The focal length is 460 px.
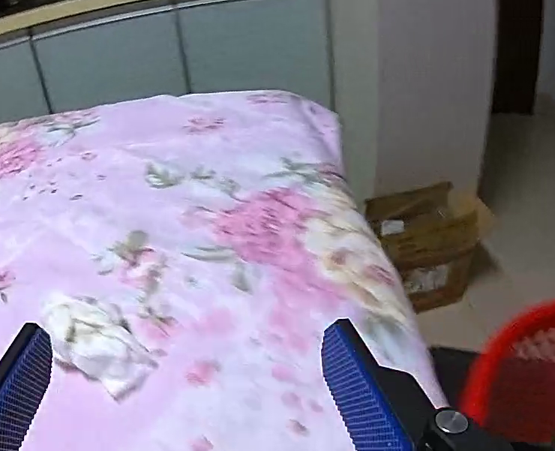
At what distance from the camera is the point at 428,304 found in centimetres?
111.3

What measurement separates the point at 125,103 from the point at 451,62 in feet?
2.44

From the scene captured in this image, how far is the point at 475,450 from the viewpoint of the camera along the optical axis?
2.77 inches

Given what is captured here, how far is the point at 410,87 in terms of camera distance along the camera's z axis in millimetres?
948

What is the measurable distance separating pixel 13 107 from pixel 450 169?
3.660ft

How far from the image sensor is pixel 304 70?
45.28 inches

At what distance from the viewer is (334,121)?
0.54 meters

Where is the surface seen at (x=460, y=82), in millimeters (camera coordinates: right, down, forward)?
(431, -317, 964)

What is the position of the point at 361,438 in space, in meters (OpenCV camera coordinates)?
(0.020, 0.045, 0.092)

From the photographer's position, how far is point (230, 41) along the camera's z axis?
3.479 feet

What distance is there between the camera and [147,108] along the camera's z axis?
49.0 centimetres

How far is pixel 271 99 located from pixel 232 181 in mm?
181

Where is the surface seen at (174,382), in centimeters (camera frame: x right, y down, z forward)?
(-4.8, 7.6, 21.0)

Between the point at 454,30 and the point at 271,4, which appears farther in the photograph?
the point at 271,4

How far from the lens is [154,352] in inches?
8.88

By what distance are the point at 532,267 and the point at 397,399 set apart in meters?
1.36

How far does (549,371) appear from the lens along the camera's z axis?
267mm

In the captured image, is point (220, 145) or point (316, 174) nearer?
point (316, 174)

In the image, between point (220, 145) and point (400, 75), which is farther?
point (400, 75)

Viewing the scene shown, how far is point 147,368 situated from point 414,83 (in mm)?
898

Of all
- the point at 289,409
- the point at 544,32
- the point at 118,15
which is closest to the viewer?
the point at 289,409

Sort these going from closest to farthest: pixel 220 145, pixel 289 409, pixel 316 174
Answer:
pixel 289 409, pixel 316 174, pixel 220 145

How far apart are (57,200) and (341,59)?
2.946 feet
